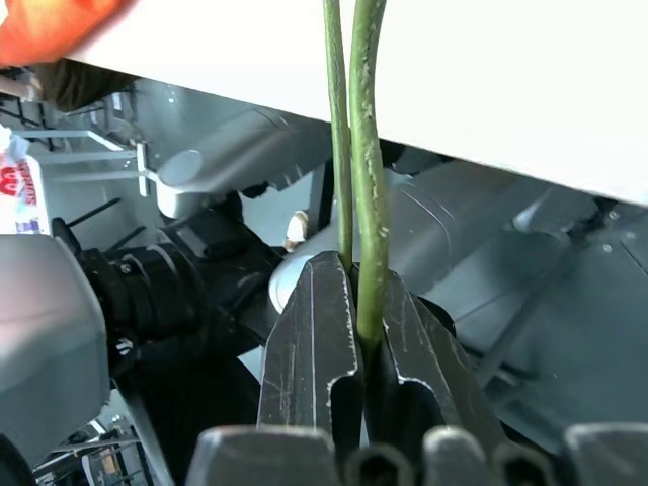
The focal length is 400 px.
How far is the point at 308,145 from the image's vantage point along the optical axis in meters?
0.501

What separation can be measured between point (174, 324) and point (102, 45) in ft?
0.698

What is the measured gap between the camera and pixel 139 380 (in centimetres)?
31.5

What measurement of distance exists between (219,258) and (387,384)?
31.5cm

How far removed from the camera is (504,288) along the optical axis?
2.730ft

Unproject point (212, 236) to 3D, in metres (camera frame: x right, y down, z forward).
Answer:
(-0.099, -0.003, 0.368)

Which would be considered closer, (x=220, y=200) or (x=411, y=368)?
(x=411, y=368)

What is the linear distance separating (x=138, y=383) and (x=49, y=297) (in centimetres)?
10.0

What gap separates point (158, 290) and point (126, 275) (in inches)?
1.12

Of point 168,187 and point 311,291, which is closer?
point 311,291

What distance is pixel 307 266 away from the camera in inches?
3.14

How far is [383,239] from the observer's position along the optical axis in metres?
0.064

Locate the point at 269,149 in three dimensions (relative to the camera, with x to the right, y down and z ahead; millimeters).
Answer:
(-59, -106, 472)

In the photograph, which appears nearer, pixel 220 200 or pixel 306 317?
pixel 306 317

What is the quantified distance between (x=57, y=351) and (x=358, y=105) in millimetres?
265

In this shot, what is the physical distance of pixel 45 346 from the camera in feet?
0.786

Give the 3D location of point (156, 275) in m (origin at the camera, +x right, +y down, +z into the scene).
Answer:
(-0.138, 0.030, 0.336)

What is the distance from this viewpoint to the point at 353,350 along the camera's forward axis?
61 millimetres

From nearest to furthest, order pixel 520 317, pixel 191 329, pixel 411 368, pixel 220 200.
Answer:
pixel 411 368 < pixel 191 329 < pixel 220 200 < pixel 520 317

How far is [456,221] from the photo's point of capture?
0.368 meters

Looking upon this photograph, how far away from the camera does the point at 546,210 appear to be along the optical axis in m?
0.471

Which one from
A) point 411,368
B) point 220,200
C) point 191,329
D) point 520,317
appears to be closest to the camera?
point 411,368

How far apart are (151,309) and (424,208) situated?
251 mm
